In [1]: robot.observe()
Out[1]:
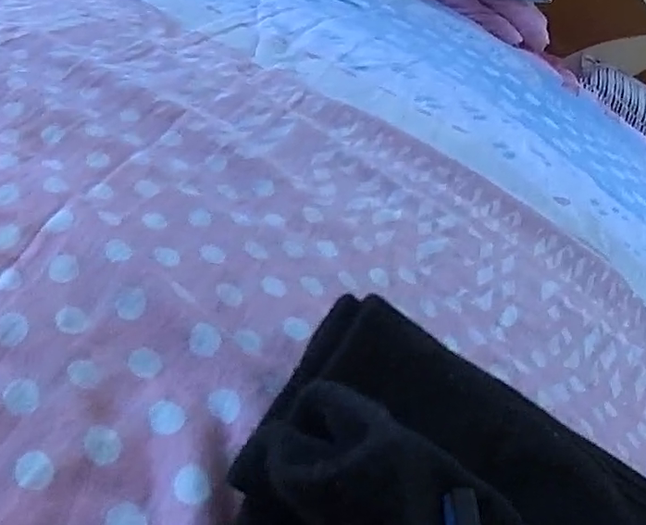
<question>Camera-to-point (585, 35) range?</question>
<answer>151.7 cm</answer>
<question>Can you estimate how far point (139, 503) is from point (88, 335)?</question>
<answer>4.9 cm</answer>
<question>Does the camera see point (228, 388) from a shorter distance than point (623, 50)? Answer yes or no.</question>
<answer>yes</answer>
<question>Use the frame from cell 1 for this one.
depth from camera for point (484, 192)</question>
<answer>35.1 cm</answer>
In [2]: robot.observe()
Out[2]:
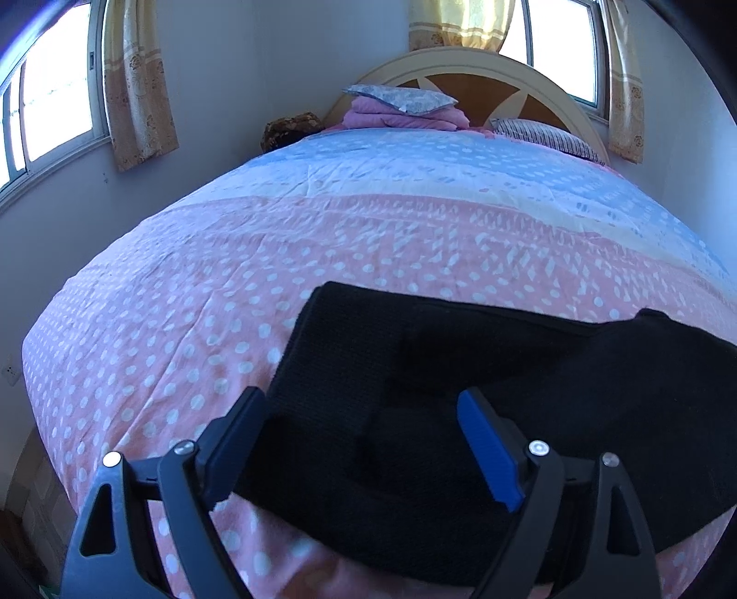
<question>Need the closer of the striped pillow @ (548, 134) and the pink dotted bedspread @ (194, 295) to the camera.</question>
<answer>the pink dotted bedspread</answer>
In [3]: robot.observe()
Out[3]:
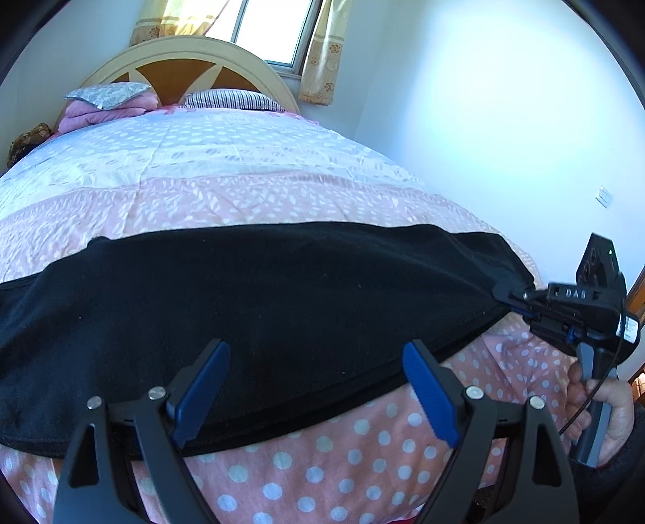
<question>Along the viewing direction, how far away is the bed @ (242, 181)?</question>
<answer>33.1 cm</answer>
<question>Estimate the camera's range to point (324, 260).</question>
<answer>19.3 cm</answer>
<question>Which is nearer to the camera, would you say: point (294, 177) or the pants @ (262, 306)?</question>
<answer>the pants @ (262, 306)</answer>
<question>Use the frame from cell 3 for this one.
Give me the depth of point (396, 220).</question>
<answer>31.5 cm</answer>
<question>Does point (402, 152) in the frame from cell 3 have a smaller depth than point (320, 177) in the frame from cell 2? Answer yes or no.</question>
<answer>no</answer>
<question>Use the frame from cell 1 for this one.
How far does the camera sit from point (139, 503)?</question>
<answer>11.4 cm</answer>
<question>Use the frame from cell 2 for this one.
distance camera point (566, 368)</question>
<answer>12.0 cm</answer>
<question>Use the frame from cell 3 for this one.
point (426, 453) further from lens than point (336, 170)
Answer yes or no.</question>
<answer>no</answer>
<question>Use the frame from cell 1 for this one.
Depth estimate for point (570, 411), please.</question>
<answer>22.2 cm</answer>
